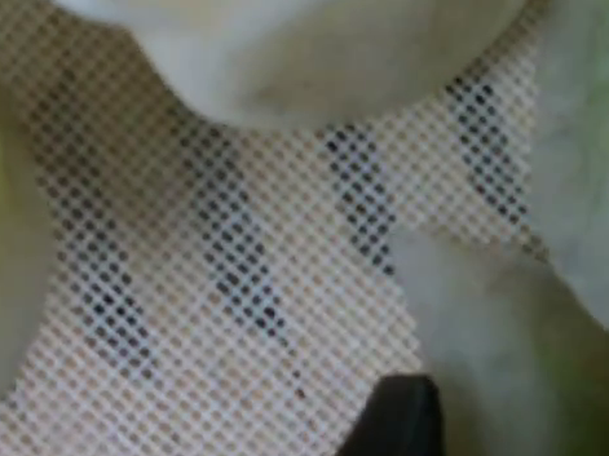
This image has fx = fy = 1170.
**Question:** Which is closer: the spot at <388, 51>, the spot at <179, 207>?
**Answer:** The spot at <388, 51>.

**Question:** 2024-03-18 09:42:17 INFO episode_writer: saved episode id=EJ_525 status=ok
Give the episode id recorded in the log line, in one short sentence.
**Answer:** The episode id is EJ_525.

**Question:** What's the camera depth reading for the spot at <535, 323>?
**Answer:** 11.2 cm.

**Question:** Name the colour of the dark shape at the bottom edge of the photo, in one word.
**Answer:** Black

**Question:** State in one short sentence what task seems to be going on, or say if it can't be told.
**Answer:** The exact task can't be told, but the camera is close to some pale, rounded objects, perhaps to pick one up.

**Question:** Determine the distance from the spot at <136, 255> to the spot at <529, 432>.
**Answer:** 4.5 cm.

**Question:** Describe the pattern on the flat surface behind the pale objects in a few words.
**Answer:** Fine crisscross mesh with dark slanted bands

